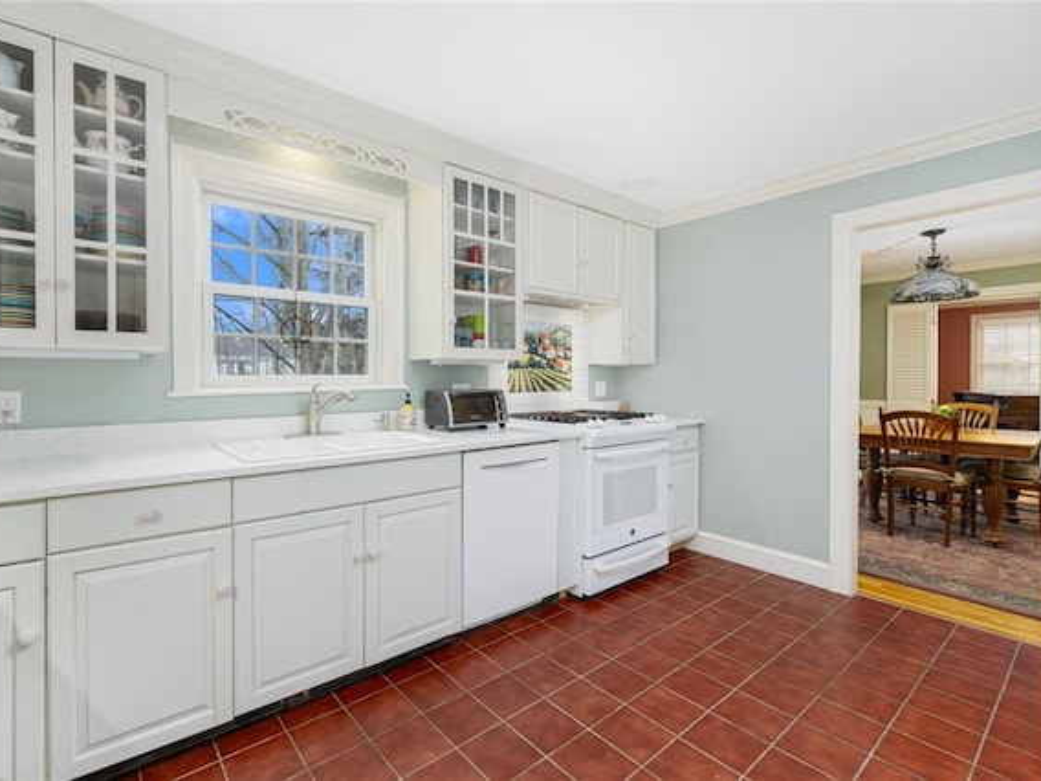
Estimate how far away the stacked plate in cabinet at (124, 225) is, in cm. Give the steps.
Edge pixels: (87, 221), (145, 229)
Actual size ≈ 20.1 cm
Size in the image = √((145 - 87)² + (229 - 221)²) = 59 px
Focal length ≈ 520 px
Depth = focal length × actual size / size in the image = 520 × 20.1 / 59 = 177.2 cm
